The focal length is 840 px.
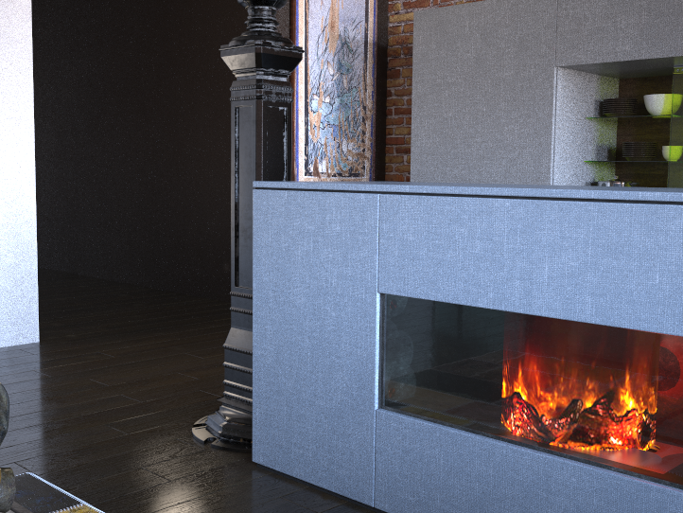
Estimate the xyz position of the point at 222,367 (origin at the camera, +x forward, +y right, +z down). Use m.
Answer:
(3.73, -0.53, 0.49)

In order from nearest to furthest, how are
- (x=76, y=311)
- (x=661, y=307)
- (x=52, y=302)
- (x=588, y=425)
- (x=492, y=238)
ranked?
(x=661, y=307), (x=588, y=425), (x=492, y=238), (x=76, y=311), (x=52, y=302)

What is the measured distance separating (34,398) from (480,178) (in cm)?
258

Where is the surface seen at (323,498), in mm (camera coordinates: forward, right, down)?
(2250, -47, 648)

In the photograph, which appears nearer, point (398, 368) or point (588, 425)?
point (588, 425)

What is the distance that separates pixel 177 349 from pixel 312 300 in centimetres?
199

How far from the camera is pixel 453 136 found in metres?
4.72

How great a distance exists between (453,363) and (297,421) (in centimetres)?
57

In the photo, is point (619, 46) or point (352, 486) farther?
point (619, 46)

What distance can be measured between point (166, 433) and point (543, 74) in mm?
2692

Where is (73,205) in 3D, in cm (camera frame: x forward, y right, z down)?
(694, -221, -42)

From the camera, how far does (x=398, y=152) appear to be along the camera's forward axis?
19.4ft

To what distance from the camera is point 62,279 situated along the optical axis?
662 cm

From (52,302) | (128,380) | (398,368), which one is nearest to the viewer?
(398,368)

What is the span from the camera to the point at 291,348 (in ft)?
7.66

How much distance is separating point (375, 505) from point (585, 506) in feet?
1.98

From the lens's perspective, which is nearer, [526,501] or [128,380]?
[526,501]

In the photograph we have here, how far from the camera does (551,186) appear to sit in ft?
6.72

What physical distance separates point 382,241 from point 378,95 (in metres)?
3.99

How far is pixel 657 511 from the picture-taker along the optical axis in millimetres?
1622

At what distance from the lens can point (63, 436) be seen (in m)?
2.74

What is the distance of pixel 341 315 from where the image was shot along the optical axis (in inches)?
86.3

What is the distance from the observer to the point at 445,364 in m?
1.99
